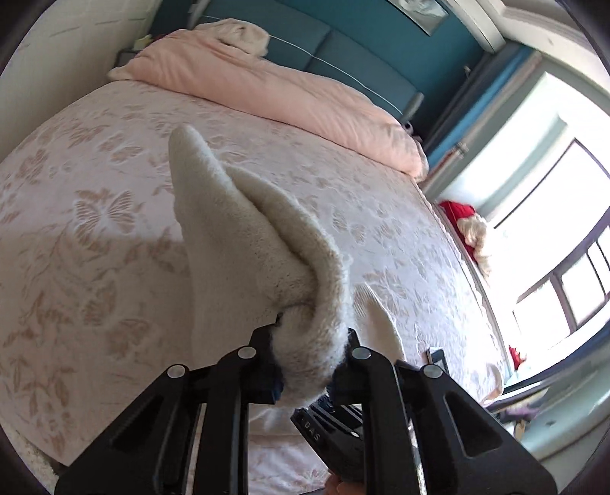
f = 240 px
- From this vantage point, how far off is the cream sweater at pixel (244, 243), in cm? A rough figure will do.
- about 11 centimetres
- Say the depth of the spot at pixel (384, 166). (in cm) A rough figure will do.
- about 125 centimetres
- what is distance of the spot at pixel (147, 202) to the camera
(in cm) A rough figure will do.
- about 33 centimetres
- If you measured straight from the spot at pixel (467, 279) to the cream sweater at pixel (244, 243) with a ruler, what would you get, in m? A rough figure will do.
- about 1.10 metres
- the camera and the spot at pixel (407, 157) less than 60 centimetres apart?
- no
